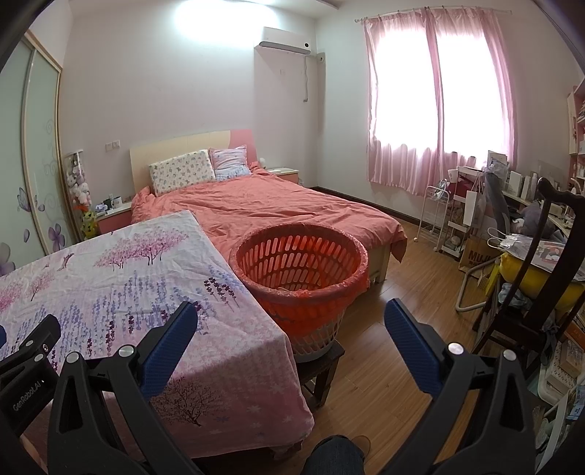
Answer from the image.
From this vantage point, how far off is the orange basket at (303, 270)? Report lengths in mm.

581 mm

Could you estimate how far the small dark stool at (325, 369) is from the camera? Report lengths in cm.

49.0 cm

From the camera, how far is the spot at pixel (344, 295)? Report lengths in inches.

13.0 in

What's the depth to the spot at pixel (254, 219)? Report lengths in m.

1.232 m

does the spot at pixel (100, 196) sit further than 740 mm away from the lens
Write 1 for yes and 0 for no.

1

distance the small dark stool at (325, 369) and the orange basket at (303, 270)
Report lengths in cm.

26.3 cm

